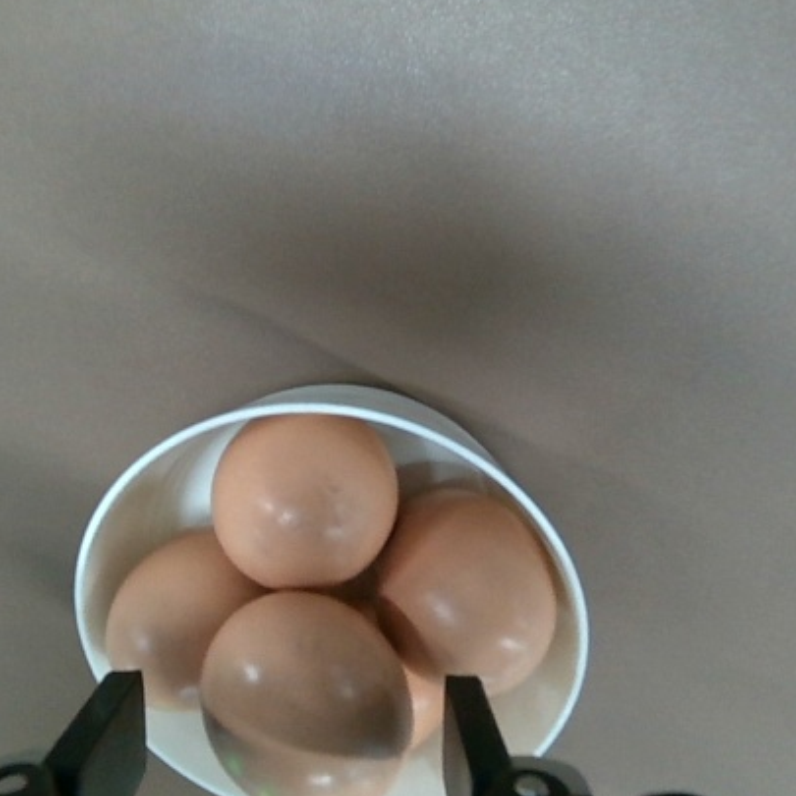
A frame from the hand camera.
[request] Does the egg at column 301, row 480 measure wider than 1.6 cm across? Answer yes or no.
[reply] yes
